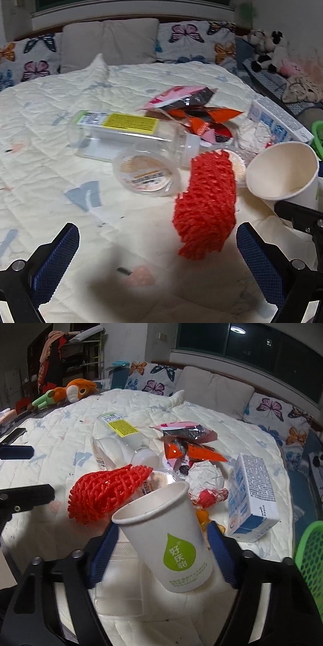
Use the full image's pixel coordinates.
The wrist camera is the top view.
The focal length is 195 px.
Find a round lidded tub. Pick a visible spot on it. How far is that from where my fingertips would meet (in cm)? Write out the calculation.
Where the fingertips would meet: pixel (155, 220), depth ≈ 13.1 cm
Round lidded tub: pixel (147, 173), depth ≈ 19.4 cm
Ahead = object depth − fingertip depth = 19.4 − 13.1 = 6.3 cm
Right of the fingertips ≈ -0.8 cm
Down from the fingertips ≈ -3.1 cm
Total distance = √(ahead² + right² + down²) = √(6.3² + (-0.8)² + (-3.1)²) = 7.1 cm
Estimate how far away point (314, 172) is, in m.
0.140
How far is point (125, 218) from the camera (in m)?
0.196
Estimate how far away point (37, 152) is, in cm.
26.3
